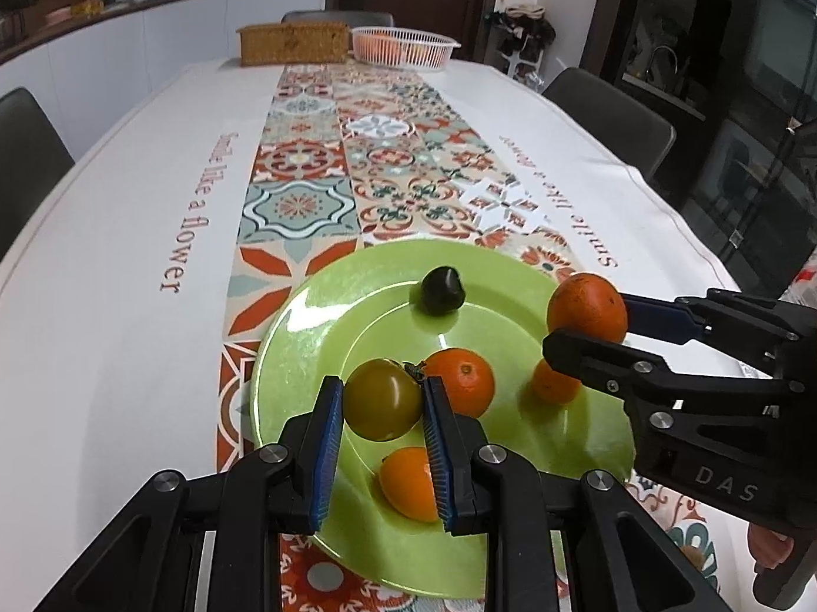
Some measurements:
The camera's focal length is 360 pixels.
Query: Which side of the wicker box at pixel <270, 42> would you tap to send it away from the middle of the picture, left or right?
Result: Right
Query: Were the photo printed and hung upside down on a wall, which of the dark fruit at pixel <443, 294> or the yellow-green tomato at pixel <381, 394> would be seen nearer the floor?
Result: The dark fruit
